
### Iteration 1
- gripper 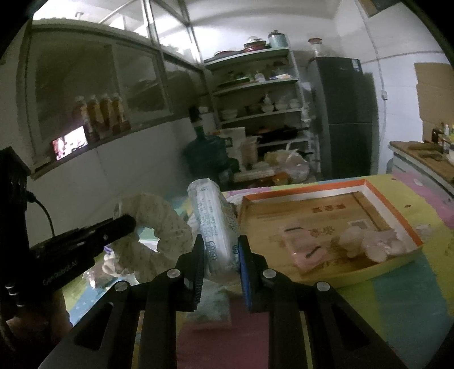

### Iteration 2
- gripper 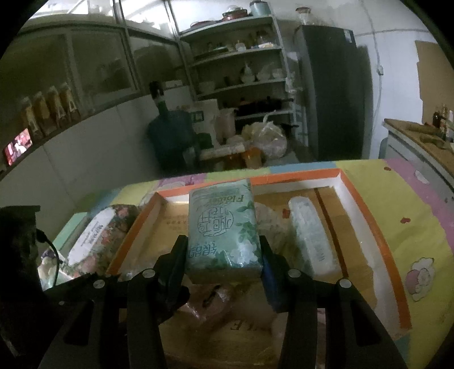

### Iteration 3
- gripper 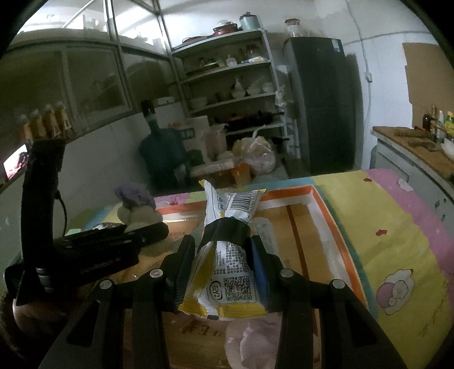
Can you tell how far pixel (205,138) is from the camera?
About 125.6 cm.
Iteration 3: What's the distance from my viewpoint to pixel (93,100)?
About 66.4 cm.
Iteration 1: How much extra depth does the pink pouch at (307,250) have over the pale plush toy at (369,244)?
About 5.8 cm.
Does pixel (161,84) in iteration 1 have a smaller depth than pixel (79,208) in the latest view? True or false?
False.
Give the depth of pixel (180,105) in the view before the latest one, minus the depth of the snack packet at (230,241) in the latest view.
125.1 cm.
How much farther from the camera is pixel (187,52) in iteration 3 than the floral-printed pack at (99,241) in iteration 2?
125.8 cm.
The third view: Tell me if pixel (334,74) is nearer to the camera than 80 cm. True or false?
False.
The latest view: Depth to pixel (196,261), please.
About 9.7 cm.
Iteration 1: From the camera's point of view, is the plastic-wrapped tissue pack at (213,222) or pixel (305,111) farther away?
Pixel (305,111).
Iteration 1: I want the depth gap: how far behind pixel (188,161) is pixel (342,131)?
About 37.0 cm.
